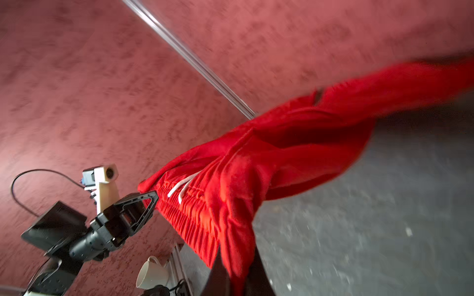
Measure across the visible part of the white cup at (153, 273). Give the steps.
Actual size ≈ 11.9 cm
Opposite edges: (140, 269), (167, 279)
Size in the image = √((167 − 140)² + (279 − 269)²) = 29 px
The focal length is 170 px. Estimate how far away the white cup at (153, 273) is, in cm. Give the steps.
Distance from the camera = focal length × actual size ÷ size in the image = 170 × 11.9 ÷ 29 = 69.8 cm
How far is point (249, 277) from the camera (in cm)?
6.4
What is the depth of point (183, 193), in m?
0.26
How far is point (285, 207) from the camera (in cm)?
46.5
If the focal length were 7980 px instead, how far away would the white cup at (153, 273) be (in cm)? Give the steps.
Distance from the camera = focal length × actual size ÷ size in the image = 7980 × 11.9 ÷ 29 = 3274.6 cm
